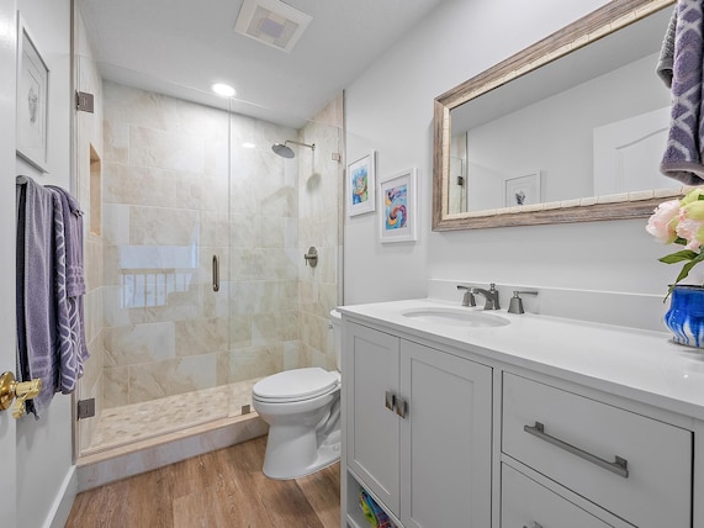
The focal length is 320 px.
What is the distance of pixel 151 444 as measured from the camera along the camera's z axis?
5.82ft

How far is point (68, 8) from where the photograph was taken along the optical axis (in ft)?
4.95

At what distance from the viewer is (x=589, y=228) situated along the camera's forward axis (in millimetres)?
1036

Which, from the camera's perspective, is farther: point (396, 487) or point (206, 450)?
point (206, 450)

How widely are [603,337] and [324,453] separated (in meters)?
1.50

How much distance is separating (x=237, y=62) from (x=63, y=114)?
1.00 meters

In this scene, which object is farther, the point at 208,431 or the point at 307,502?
the point at 208,431

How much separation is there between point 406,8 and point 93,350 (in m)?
2.52

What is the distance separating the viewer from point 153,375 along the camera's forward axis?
2347 millimetres

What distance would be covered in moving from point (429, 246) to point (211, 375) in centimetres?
201

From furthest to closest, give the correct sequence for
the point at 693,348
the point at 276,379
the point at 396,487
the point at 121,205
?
the point at 121,205 > the point at 276,379 > the point at 396,487 > the point at 693,348

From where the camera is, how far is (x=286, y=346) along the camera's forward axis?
2683 mm

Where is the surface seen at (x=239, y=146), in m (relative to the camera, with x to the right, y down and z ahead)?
(-0.88, -0.92, 2.47)

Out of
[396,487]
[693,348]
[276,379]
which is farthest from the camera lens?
[276,379]

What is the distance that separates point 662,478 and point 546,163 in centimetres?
99

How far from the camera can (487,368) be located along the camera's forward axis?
2.49ft

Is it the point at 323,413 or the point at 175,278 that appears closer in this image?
the point at 323,413

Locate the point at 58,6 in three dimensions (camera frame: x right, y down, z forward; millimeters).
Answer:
(-1267, -1111, 1372)

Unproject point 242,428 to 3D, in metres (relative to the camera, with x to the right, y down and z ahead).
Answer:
(-0.70, 1.05, 2.02)

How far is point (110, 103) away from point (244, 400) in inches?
88.5

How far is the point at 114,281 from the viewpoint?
216 centimetres

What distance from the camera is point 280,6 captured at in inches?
61.5

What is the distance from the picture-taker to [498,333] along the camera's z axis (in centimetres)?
89
